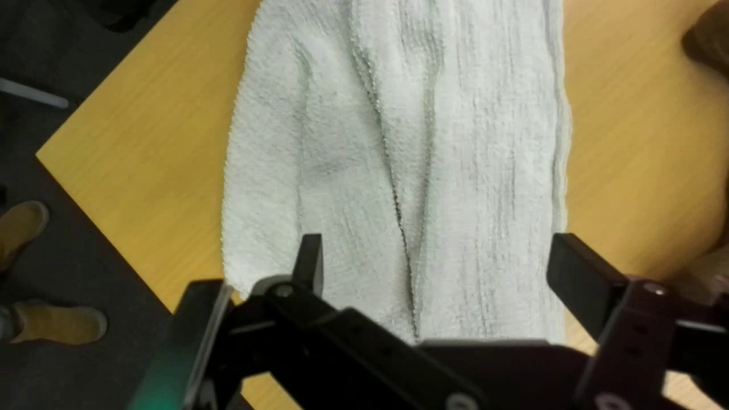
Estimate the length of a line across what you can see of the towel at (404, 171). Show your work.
True size ≈ 22.2 cm
Opposite edges: (224, 171), (564, 171)
Apparent size = 564 − 224 = 340 px
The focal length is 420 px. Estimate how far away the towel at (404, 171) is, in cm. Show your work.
Distance = focal length × true size / apparent size = 420 × 22.2 / 340 = 27.4 cm
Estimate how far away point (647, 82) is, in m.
0.261
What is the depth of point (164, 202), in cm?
30.2
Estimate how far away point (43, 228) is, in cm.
124.0
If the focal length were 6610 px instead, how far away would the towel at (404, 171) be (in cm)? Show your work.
Distance = focal length × true size / apparent size = 6610 × 22.2 / 340 = 431.6 cm
